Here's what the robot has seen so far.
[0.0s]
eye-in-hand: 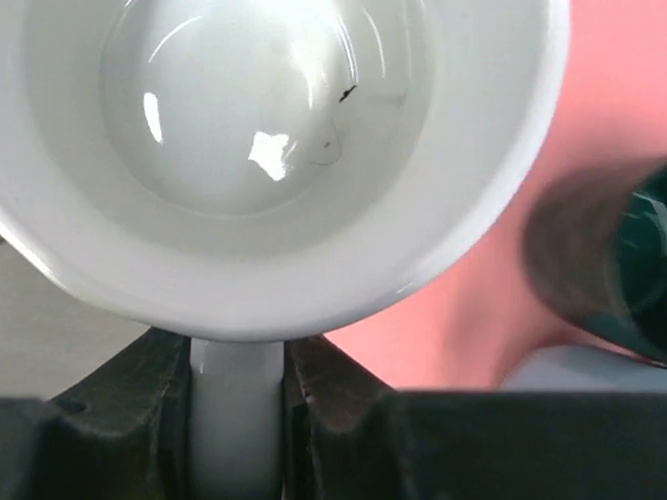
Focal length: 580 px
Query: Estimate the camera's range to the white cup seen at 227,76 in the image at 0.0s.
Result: 12.9 cm
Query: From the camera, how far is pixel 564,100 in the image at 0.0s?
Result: 31.4 cm
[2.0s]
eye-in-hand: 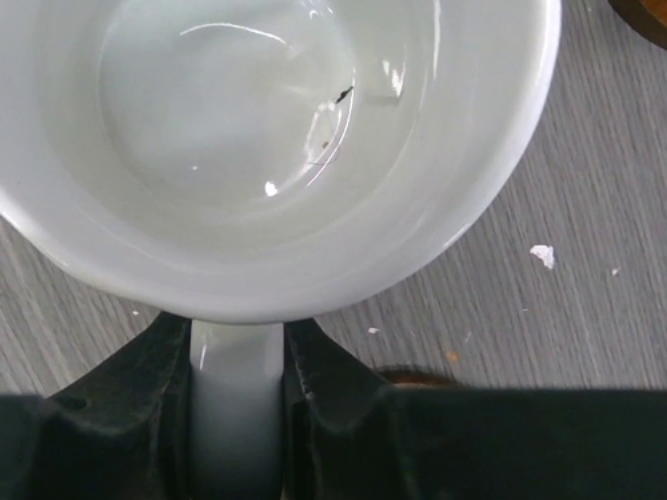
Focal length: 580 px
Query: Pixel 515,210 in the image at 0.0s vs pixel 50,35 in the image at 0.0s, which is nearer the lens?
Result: Pixel 50,35 in the image at 0.0s
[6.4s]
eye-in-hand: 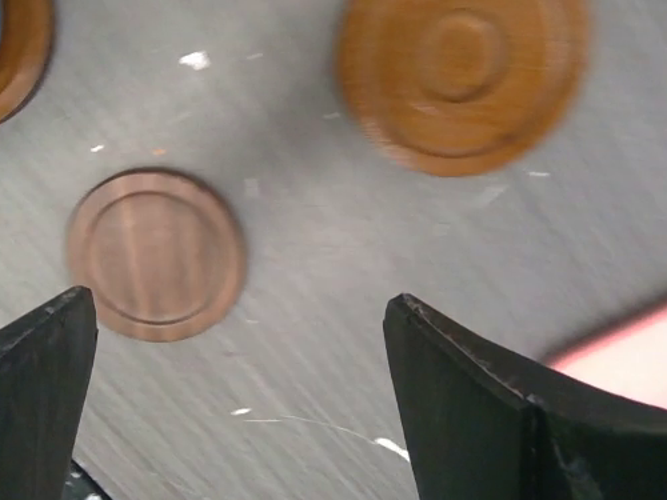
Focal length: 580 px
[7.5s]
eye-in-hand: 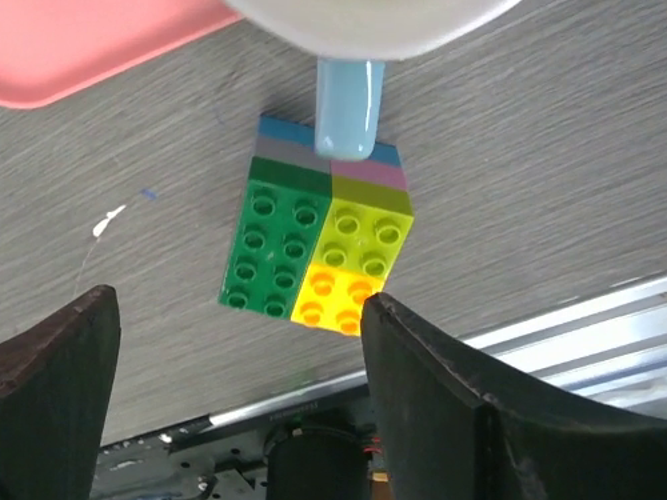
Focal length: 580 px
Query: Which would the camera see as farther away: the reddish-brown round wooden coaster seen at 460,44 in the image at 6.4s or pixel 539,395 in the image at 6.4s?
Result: The reddish-brown round wooden coaster seen at 460,44 in the image at 6.4s
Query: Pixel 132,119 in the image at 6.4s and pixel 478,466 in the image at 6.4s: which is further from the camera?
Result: Pixel 132,119 in the image at 6.4s
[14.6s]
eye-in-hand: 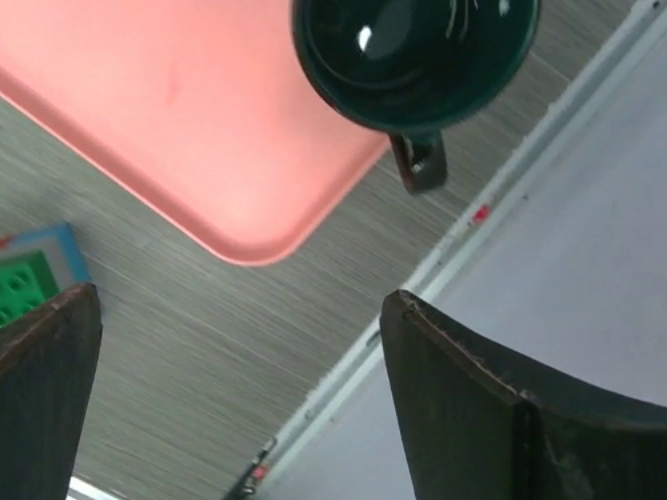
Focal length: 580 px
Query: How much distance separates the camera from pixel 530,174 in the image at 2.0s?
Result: 19.9 cm
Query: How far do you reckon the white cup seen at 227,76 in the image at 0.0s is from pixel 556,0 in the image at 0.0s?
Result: 7.1 cm
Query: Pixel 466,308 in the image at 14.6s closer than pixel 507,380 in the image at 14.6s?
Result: No
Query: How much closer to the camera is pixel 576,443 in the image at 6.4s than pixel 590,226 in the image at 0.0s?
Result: 17.9 cm
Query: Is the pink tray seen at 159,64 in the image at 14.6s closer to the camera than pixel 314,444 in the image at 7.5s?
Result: Yes
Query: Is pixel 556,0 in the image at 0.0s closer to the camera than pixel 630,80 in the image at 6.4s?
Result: Yes
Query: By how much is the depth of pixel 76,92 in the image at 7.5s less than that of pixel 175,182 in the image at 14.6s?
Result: 6.8 cm
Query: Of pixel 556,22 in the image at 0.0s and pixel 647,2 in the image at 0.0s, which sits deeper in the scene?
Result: Pixel 647,2 in the image at 0.0s
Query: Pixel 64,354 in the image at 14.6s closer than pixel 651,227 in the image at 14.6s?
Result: Yes
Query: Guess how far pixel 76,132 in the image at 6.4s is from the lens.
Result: 26.2 cm
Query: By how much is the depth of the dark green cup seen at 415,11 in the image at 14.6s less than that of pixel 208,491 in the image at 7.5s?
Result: 15.1 cm
